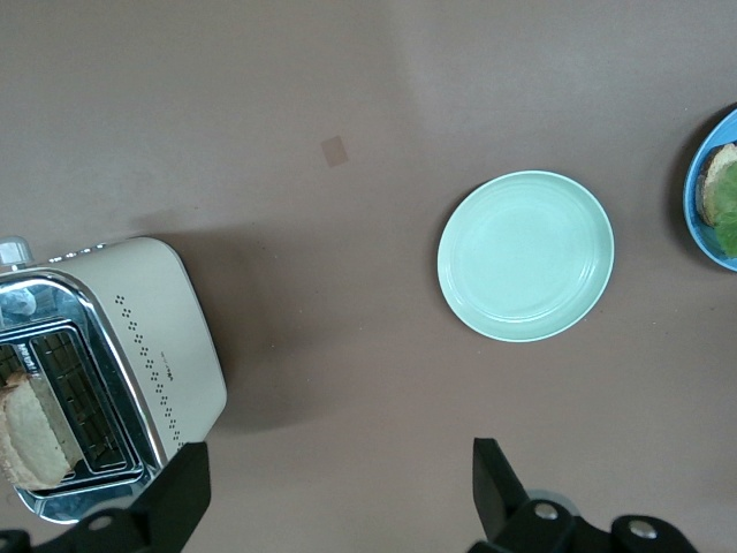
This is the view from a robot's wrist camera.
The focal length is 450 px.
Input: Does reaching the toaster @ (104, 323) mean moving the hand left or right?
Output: Should be left.
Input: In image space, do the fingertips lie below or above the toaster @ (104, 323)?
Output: The fingertips appear below the toaster @ (104, 323) in the image.
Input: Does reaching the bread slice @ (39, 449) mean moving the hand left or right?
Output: Should be left.
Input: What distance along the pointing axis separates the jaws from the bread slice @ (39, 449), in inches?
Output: Around 8.2 inches forward.
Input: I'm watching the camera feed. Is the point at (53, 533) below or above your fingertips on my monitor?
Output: In the image, the point at (53, 533) is below the fingertips.
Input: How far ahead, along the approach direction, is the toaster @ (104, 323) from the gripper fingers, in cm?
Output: 21.3 centimeters in the pointing direction.
